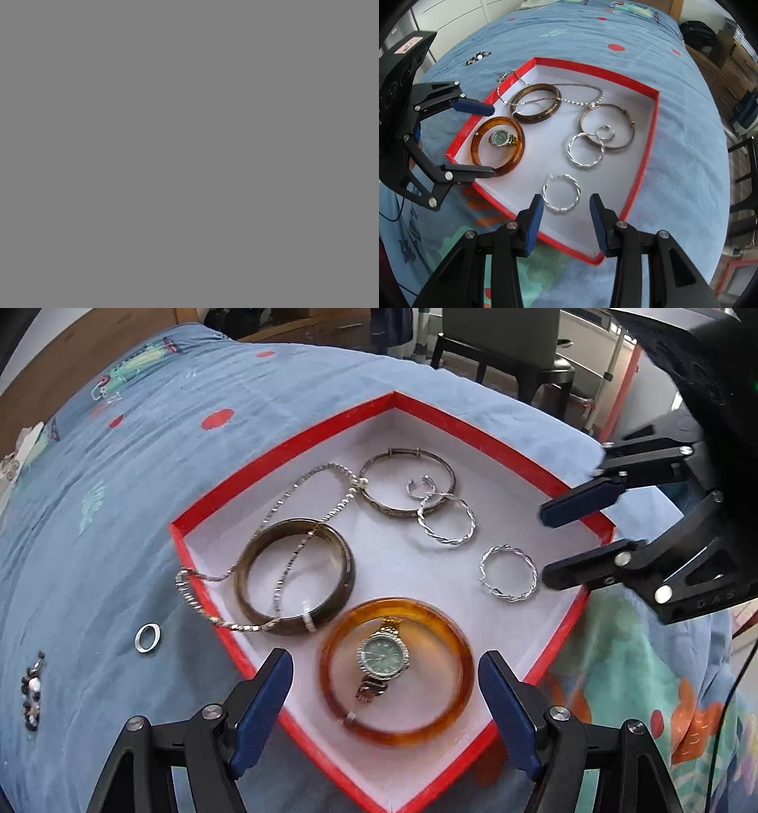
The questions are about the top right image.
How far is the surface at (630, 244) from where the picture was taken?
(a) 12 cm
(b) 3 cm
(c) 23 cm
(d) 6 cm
d
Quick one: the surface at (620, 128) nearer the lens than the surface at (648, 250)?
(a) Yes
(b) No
b
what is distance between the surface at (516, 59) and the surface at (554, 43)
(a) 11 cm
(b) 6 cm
a
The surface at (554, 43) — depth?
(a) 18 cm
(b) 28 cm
b
